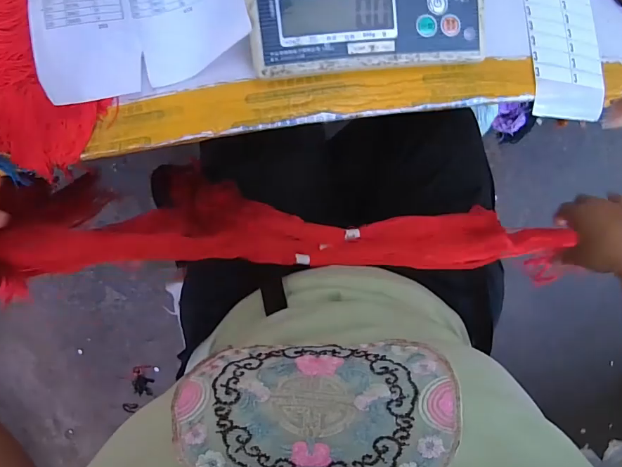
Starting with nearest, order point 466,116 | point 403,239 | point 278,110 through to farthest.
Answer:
point 278,110
point 403,239
point 466,116

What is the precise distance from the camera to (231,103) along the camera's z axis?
13.82 inches

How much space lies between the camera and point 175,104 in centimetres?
34.7

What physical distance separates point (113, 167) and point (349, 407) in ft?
2.980

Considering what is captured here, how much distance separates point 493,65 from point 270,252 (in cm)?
29.4

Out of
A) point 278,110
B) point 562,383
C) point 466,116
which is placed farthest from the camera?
point 562,383

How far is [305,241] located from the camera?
472 mm

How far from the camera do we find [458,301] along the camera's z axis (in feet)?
1.537

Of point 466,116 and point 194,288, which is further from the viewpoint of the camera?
point 466,116

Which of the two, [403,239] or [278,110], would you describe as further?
[403,239]

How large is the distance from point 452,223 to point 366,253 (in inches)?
4.26

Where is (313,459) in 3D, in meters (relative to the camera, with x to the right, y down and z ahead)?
(0.003, 0.110, 0.192)

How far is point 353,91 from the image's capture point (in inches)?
14.14

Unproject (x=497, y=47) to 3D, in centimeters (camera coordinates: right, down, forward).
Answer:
(18.0, -17.1, 36.0)

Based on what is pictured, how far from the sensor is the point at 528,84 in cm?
36.8

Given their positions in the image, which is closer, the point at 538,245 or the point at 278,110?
the point at 278,110

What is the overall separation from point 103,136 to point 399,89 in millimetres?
265

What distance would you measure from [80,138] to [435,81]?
1.055ft

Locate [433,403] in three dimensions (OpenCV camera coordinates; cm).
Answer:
(6.3, 8.8, 20.5)

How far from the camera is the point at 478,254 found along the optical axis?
0.488 metres

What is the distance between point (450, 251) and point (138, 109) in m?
0.359

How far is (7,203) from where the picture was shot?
424 mm

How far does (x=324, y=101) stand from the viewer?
1.167ft
